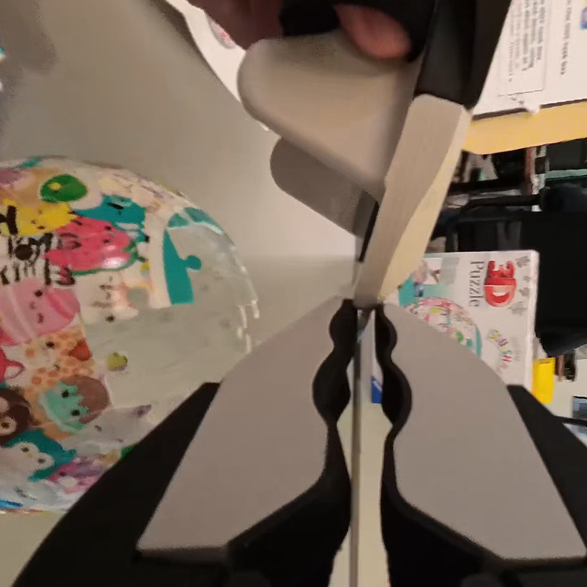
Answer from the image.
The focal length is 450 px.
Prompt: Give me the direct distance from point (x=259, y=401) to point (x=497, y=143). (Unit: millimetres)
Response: 446

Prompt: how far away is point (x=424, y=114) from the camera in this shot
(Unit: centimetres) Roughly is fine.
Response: 11

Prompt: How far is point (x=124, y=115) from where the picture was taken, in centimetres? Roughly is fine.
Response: 29

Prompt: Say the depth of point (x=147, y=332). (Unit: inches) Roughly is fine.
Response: 5

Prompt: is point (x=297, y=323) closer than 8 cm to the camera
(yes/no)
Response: No

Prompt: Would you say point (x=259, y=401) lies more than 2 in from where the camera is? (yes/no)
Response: Yes

